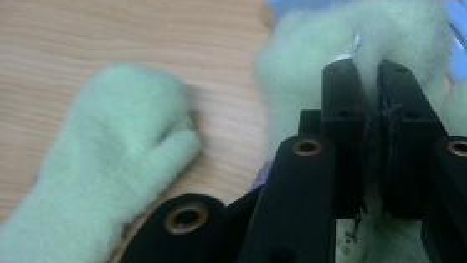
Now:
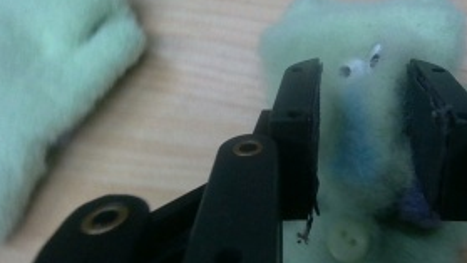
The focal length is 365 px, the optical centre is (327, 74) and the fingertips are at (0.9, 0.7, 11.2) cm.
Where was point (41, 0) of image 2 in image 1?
[130, 111]
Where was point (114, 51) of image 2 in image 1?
[177, 151]
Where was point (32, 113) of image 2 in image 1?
[119, 200]
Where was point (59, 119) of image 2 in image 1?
[136, 206]
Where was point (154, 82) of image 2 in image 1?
[203, 178]
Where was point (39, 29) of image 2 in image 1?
[126, 133]
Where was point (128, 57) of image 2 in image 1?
[186, 156]
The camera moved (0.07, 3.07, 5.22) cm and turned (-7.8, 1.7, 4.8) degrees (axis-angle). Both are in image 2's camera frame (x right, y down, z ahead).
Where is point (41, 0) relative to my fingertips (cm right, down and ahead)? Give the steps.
In image 1: (130, 111)
Lens distortion: small
Without the rotation = (130, 111) rotated by (7.8, -1.7, -4.8) degrees = (119, 78)
Disparity in x = 119 - 41 = 78 px
Pixels from centre = 119 - 327 = -208 px
Depth = (focal length · move right - pixels from centre · move ahead) / disparity = (365 · 0.07 - (-208) · 5.22) / 78 = (25.55 - (-1085.76)) / 78 = 1111.31 / 78 = 14.2 cm
Right of the camera = (x - centre x) · depth / focal length = (41 - 327) · 14.2 / 365 = -11.1 cm
Down from the camera = (y - centre y) · depth / focal length = (0 - 74) · 14.2 / 365 = -2.9 cm
Offset = (right, down, depth) - fingertips = (-11.1, -2.9, 14.2) - (0.9, 0.7, 11.2) = (-12.0, -3.6, 3.0) cm
Between the fingers? no
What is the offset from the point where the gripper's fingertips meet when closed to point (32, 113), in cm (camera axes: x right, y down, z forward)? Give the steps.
In image 1: (119, 200)
Lens distortion: small
Without the rotation = (119, 200) rotated by (7.8, -1.7, -4.8) degrees = (122, 165)
Disparity in x = 122 - 32 = 90 px
Pixels from centre = 122 - 327 = -205 px
Depth = (focal length · move right - pixels from centre · move ahead) / disparity = (365 · 0.07 - (-205) · 5.22) / 90 = (25.55 - (-1070.1)) / 90 = 1095.65 / 90 = 12.2 cm
Right of the camera = (x - centre x) · depth / focal length = (32 - 327) · 12.2 / 365 = -9.9 cm
Down from the camera = (y - centre y) · depth / focal length = (113 - 74) · 12.2 / 365 = 1.3 cm
Offset = (right, down, depth) - fingertips = (-9.9, 1.3, 12.2) - (0.9, 0.7, 11.2) = (-10.8, 0.6, 1.0) cm
Between the fingers? no
